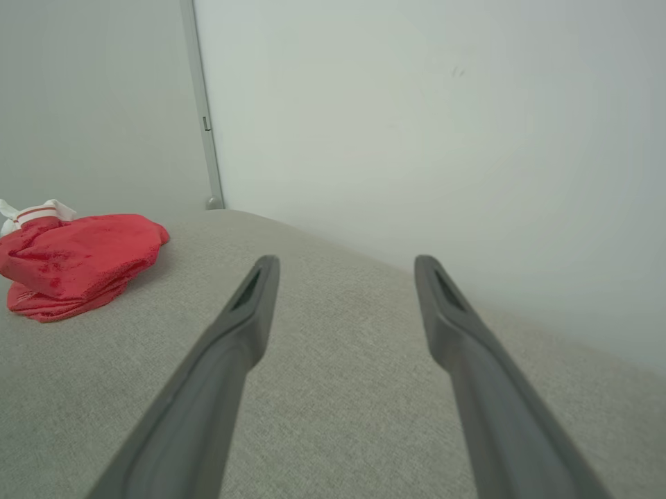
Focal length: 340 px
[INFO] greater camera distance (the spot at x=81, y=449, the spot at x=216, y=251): the spot at x=216, y=251
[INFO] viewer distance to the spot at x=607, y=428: 25.4 cm
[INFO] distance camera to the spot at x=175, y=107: 83.0 cm
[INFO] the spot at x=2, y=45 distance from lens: 55.9 cm
